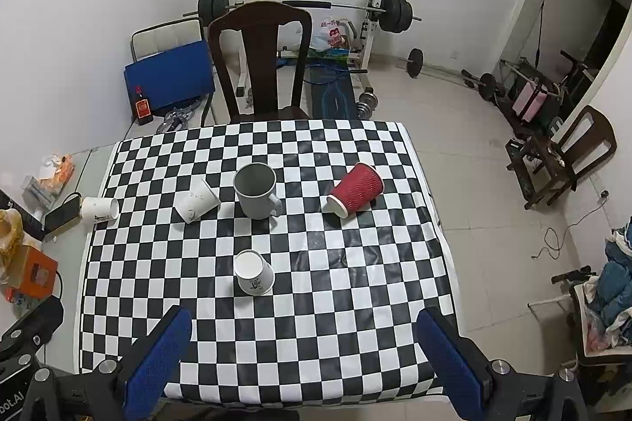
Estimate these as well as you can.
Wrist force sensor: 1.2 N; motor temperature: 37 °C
Q1. Is the checkered tablecloth located at (349,328) farther from the camera than the dark wooden chair located at (261,58), or is it the other way around?
A1. the dark wooden chair

Q2. How long is the red ribbed cup located at (355,190)?
A2. 11.8 cm

Q3. How far do you reckon the small white paper cup located at (254,272) is from the checkered tablecloth located at (349,328)?
A3. 20.3 cm

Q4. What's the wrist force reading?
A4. The wrist force sensor reads 1.2 N.

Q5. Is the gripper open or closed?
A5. The gripper looks open, with its two blue-padded fingers wide apart.

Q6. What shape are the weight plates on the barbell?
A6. The weight plates are round discs.

Q7. Would a 5 cm slot accommodate the red ribbed cup located at (355,190) widthwise? Answer yes or no.
A7. no

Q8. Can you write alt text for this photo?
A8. Several cups sit on a table with a black and white checkered cloth, with exercise weights and chairs in the room around it.

